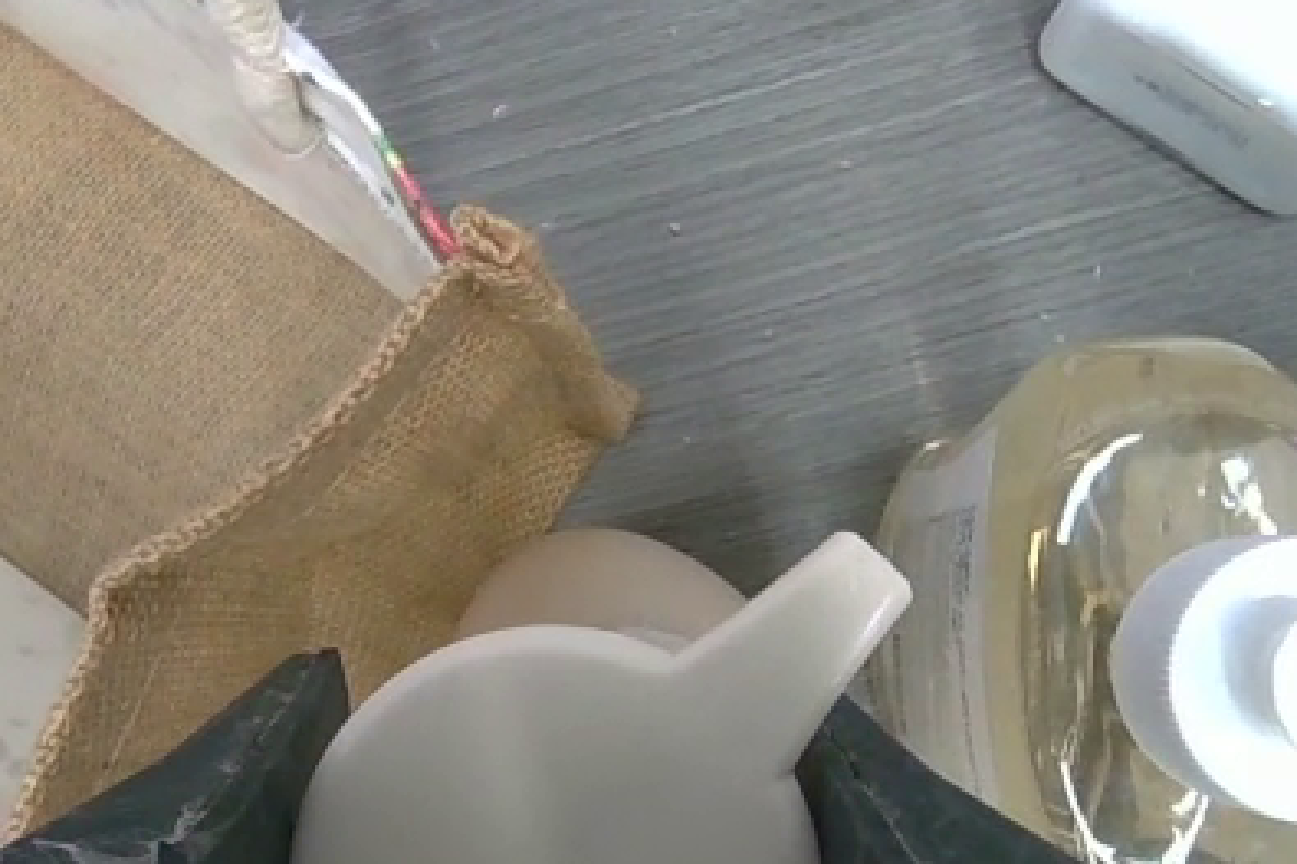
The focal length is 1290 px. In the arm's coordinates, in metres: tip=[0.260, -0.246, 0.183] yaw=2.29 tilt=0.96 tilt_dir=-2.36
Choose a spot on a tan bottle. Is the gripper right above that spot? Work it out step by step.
Tan bottle: at (1226, 747)
Where the gripper would land: (545, 695)
Offset right in the picture: about 0.072 m
Offset up in the picture: about -0.004 m
Picture right, in the arm's axes = (cos(yaw), sin(yaw)) = (cos(2.29), sin(2.29)) = (-0.659, 0.752)
Picture up, in the arm's axes = (-sin(yaw), cos(yaw)) = (-0.752, -0.659)
Move = offset right * picture right + offset up * picture up = 0.072 * (-0.659, 0.752) + (-0.004) * (-0.752, -0.659) = (-0.044, 0.057) m
Target = tip + move = (0.260, -0.246) + (-0.044, 0.057) = (0.216, -0.189) m
Length of the move = sqrt((-0.044)^2 + 0.057^2) = 0.072 m
Lined up (within 0.02 m)? 0.072 >= 0.02, so no
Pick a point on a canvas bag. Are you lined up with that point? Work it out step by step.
Canvas bag: at (44, 228)
Where the gripper would land: (545, 695)
Offset right in the picture: about -0.150 m
Offset up in the picture: about 0.114 m
Picture right, in the arm's axes = (cos(yaw), sin(yaw)) = (cos(2.29), sin(2.29)) = (-0.659, 0.752)
Picture up, in the arm's axes = (-sin(yaw), cos(yaw)) = (-0.752, -0.659)
Move = offset right * picture right + offset up * picture up = -0.150 * (-0.659, 0.752) + 0.114 * (-0.752, -0.659) = (0.013, -0.188) m
Target = tip + move = (0.260, -0.246) + (0.013, -0.188) = (0.273, -0.434) m
Length of the move = sqrt(0.013^2 + (-0.188)^2) = 0.188 m
Lined up (within 0.02 m)? 0.188 >= 0.02, so no
